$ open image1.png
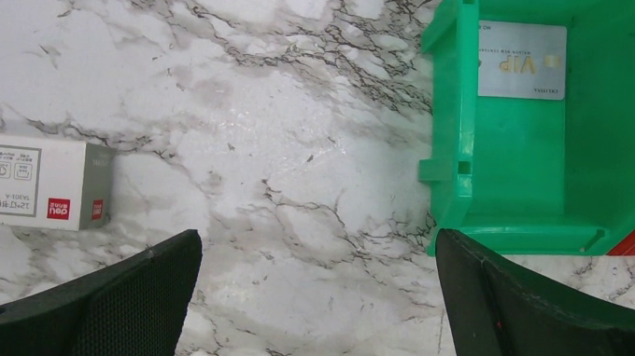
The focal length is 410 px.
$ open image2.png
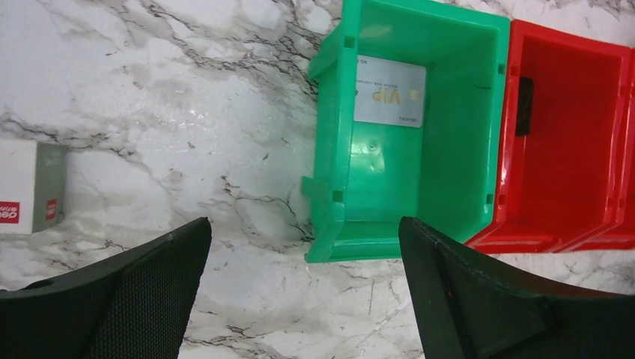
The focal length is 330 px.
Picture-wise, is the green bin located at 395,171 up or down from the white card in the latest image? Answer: Down.
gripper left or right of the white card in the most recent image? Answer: Left.
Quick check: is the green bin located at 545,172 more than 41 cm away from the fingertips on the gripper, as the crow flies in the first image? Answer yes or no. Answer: No.
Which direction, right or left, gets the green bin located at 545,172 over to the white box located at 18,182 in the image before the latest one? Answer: Left.
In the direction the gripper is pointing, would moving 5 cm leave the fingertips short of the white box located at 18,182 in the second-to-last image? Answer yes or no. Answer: Yes.
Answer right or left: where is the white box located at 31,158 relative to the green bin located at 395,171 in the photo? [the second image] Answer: Left.
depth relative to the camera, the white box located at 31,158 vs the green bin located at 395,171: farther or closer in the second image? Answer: Closer.
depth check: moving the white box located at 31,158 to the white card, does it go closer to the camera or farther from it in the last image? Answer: Farther.
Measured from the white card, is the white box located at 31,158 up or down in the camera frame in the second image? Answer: Down.
